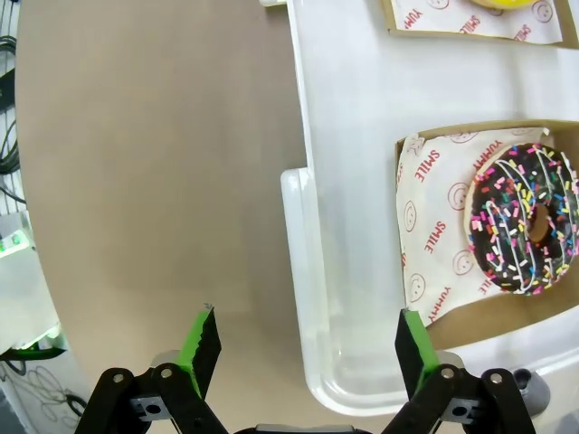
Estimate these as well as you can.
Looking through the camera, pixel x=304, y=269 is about 19.5cm away.
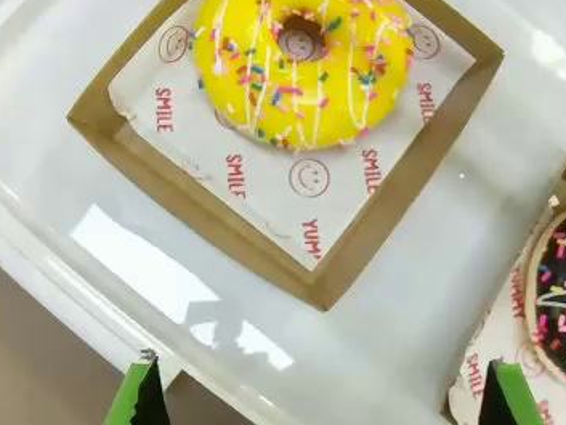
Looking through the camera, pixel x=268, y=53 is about 23.0cm away.
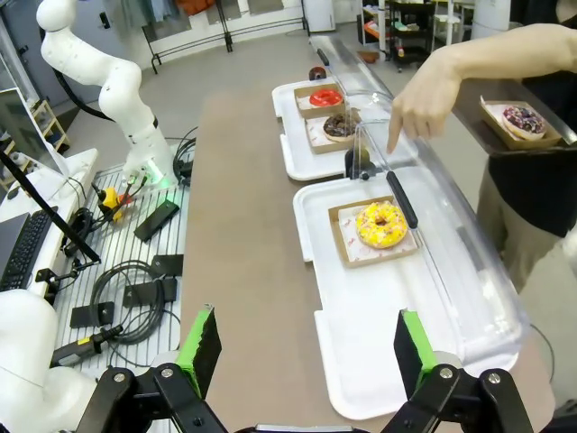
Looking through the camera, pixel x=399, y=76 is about 273.2cm away.
